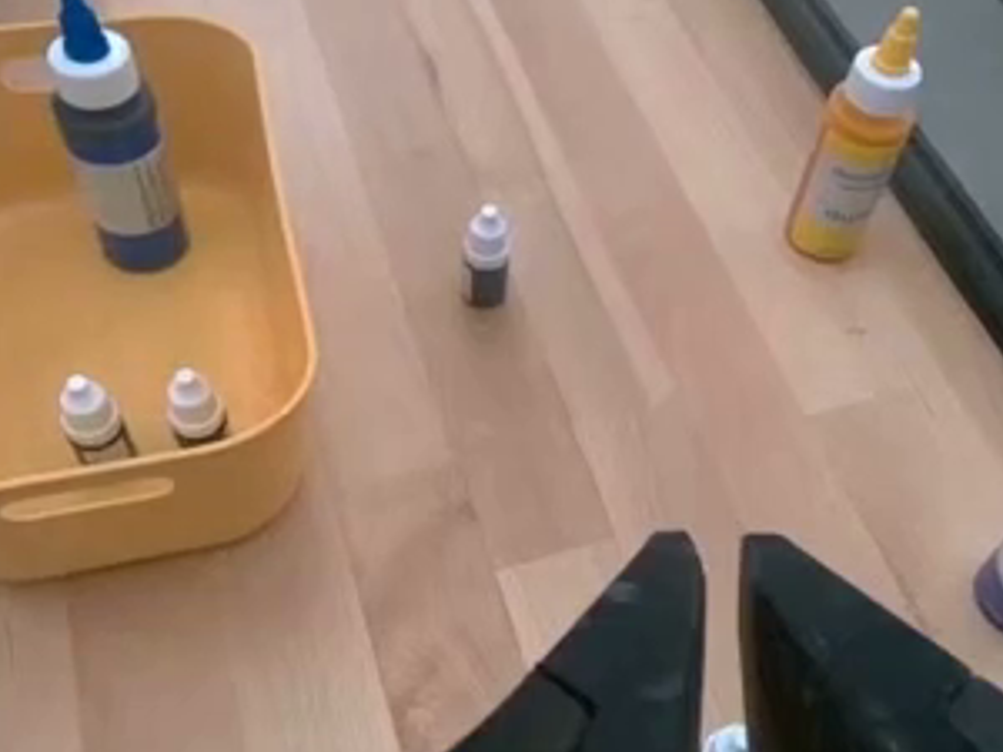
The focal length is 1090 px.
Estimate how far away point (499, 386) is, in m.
0.43
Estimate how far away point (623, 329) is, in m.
0.46
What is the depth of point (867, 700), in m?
0.07
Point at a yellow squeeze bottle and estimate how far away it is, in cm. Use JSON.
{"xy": [864, 132], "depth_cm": 43.6}
